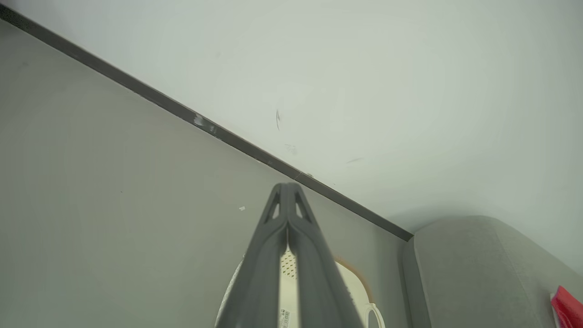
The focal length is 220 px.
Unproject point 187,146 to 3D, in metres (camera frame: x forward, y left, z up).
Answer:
(0.584, 0.270, 0.029)

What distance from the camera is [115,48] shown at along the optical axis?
22.20 inches

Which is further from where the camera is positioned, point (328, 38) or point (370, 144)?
point (370, 144)

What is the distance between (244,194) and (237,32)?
39.3 cm

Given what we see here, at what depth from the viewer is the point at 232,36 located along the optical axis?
491 millimetres

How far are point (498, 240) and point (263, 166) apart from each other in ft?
2.166

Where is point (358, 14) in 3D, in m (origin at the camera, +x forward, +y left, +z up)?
(0.417, -0.134, 0.275)

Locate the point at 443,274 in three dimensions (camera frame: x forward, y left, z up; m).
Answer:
(0.560, -0.408, -0.309)

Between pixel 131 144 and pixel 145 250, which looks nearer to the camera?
pixel 145 250

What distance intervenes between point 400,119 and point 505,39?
9.46 inches

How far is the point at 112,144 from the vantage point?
480 millimetres

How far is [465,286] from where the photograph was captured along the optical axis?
19.80 inches

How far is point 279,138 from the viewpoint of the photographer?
651 millimetres

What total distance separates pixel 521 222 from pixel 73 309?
1.146 meters

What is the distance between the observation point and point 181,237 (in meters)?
0.451

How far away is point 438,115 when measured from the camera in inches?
20.11

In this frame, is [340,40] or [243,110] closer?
[340,40]

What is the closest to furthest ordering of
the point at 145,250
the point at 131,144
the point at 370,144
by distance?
the point at 145,250, the point at 131,144, the point at 370,144

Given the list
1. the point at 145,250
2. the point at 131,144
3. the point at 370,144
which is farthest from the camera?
the point at 370,144

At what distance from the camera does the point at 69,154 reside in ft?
1.380

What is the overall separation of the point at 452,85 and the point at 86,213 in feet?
2.531

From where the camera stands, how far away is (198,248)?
1.496 feet

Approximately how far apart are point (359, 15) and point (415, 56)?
14.4 centimetres
